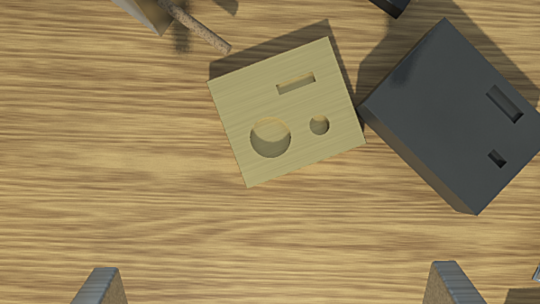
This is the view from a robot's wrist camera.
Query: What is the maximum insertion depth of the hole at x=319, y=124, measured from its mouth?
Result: 1 cm
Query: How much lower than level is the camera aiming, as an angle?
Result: 87°
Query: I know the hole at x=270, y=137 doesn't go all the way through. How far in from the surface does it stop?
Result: 1 cm
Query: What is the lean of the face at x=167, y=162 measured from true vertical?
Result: 90°
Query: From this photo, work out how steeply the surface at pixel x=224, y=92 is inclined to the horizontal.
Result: 0°
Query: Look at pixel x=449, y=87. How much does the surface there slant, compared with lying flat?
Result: 0°
